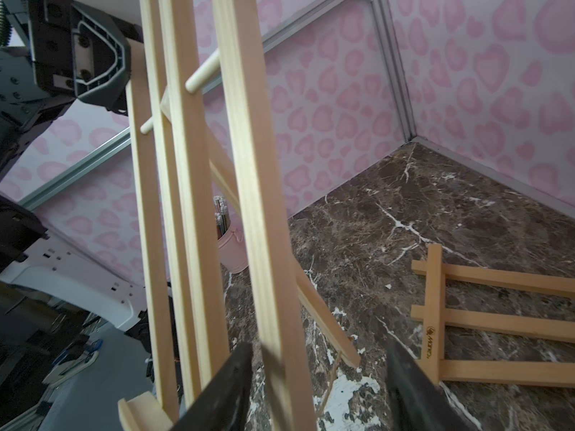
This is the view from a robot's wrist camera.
> left/right distance from the fingertips to the pale thin-slatted easel @ (x=181, y=142)
a) right by 0.065 m
b) left by 0.065 m
b
> wrist camera: gripper needs up or down to point at the pale thin-slatted easel @ (x=181, y=142)?
a) down
b) up
b
> What is the remaining forward travel for the fingers to reach the pale thin-slatted easel @ (x=181, y=142)?
a) 0.035 m
b) 0.053 m
c) 0.023 m
b
